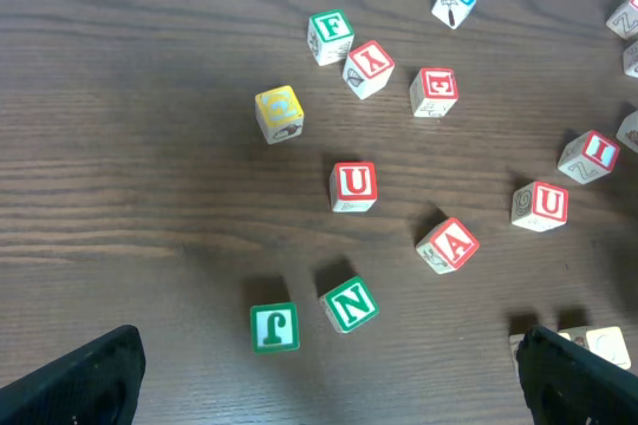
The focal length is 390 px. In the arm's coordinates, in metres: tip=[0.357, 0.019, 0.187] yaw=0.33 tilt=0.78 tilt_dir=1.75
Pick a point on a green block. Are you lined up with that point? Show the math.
Green block: pixel (273, 316)
Spot straight below the gripper: (288, 342)
Error right in the picture ≈ -0.010 m
Error up in the picture ≈ 0.016 m
Picture right, in the arm's axes = (cos(yaw), sin(yaw)) = (cos(0.33), sin(0.33)) = (0.946, 0.324)
Picture up, in the arm's axes = (-sin(yaw), cos(yaw)) = (-0.324, 0.946)
Move = error right × picture right + error up × picture up = -0.010 × (0.946, 0.324) + 0.016 × (-0.324, 0.946) = (-0.015, 0.012) m
New position = tip + move = (0.357, 0.019) + (-0.015, 0.012) = (0.342, 0.031) m
Distance to move = √((-0.015)² + 0.012²) = 0.019 m
Lined up (within 0.02 m)? 0.019 < 0.02, so yes
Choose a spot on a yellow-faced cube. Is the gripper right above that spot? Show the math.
Yellow-faced cube: pixel (279, 111)
Spot straight below the gripper: (288, 342)
Error right in the picture ≈ -0.014 m
Error up in the picture ≈ 0.169 m
Picture right, in the arm's axes = (cos(yaw), sin(yaw)) = (cos(0.33), sin(0.33)) = (0.946, 0.324)
Picture up, in the arm's axes = (-sin(yaw), cos(yaw)) = (-0.324, 0.946)
Move = error right × picture right + error up × picture up = -0.014 × (0.946, 0.324) + 0.169 × (-0.324, 0.946) = (-0.068, 0.155) m
New position = tip + move = (0.357, 0.019) + (-0.068, 0.155) = (0.289, 0.174) m
Distance to move = √((-0.068)² + 0.155²) = 0.169 m
Lined up (within 0.02 m)? 0.169 ≥ 0.02, so no
